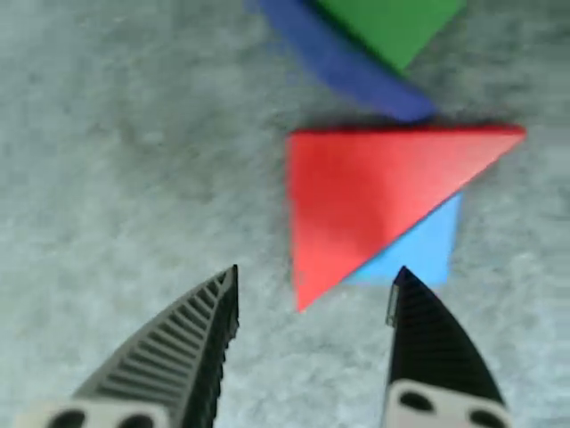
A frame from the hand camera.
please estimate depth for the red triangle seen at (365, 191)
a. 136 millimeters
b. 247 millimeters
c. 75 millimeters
a
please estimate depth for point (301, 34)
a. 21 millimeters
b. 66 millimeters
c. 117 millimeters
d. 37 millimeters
c
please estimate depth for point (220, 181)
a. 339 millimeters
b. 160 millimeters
b
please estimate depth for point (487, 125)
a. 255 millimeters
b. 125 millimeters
b
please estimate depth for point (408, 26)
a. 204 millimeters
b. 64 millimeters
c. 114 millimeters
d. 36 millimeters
c
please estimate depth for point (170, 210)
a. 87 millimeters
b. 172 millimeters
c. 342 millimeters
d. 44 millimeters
b
